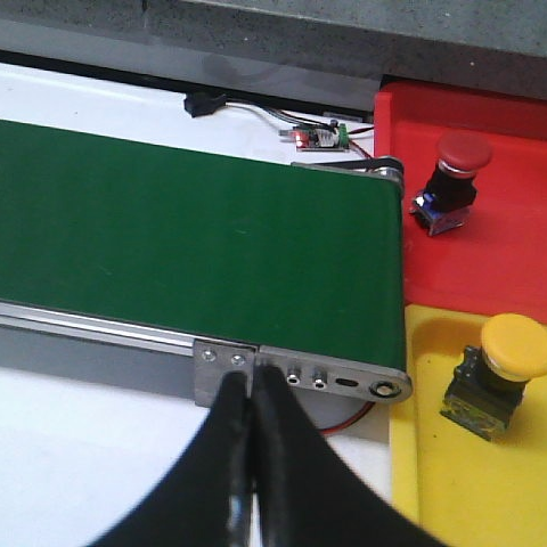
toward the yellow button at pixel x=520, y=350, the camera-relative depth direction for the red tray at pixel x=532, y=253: closer
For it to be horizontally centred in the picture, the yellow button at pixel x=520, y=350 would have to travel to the left.
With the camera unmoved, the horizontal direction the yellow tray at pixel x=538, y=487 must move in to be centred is left.
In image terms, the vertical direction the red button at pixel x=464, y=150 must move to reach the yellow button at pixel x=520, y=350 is down.
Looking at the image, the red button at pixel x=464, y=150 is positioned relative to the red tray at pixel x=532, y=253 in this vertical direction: up.
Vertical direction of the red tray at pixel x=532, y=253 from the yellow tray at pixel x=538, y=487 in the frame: up
